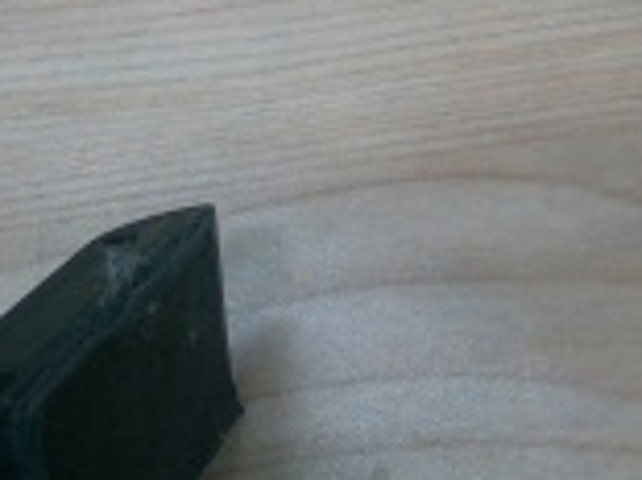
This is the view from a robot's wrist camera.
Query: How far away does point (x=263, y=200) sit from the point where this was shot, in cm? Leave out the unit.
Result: 12.3
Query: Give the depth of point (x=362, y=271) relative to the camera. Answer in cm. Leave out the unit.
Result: 11.6
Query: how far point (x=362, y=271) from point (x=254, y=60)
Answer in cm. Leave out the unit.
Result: 3.8
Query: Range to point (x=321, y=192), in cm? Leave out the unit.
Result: 12.2
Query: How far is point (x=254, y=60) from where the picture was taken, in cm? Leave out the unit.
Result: 13.4
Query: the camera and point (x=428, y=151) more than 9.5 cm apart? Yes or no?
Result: yes
